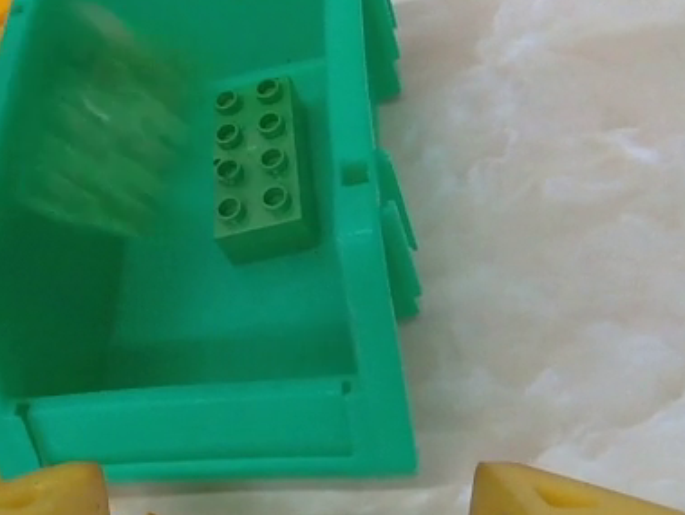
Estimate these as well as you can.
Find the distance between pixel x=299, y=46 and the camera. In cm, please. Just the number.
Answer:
28
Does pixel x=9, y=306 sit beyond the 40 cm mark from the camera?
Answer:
no
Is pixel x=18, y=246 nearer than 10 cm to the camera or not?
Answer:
no
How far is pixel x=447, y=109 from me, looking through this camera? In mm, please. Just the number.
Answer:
262
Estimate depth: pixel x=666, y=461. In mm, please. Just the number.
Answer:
192
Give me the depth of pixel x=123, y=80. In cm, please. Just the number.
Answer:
27
